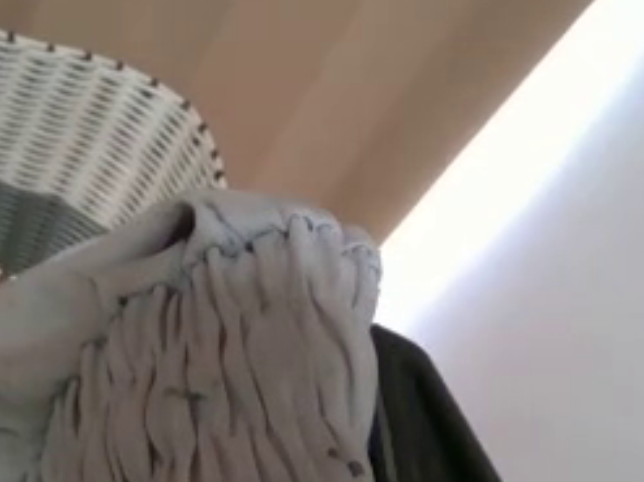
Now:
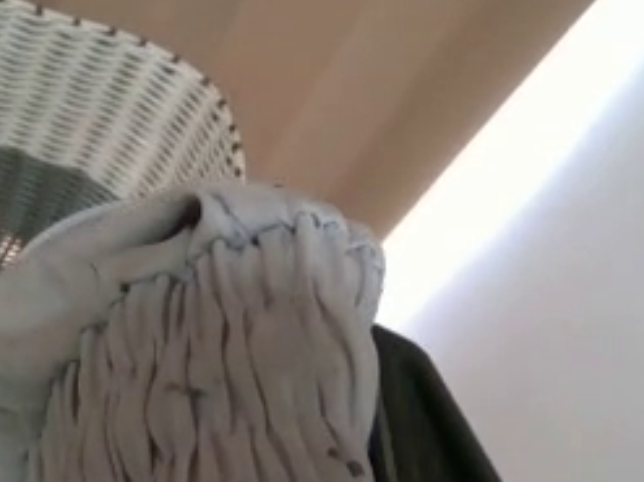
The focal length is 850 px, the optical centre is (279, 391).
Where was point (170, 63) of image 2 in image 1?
[149, 87]
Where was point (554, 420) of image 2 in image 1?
[551, 441]
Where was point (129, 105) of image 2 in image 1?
[107, 130]
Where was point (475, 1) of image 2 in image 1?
[460, 10]
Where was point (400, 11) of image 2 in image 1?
[383, 22]
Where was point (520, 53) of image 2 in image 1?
[506, 62]
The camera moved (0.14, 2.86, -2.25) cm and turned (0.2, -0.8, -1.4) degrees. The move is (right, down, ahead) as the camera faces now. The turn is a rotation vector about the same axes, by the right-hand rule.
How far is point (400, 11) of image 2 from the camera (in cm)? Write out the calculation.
Match in image 1: (383, 22)
Lens distortion: small
Without the rotation = (383, 22) rotated by (-0.2, 0.8, 1.4) degrees = (404, 28)
Disparity in y = 28 - 11 = 17 px
Pixels from centre = 28 - 391 = -363 px
Depth = (focal length * move down - pixels from centre * move ahead) / disparity = (850 * 2.86 - (-363) * (-2.25)) / 17 = (2431 - 816.75) / 17 = 1614.25 / 17 = 95.0 cm
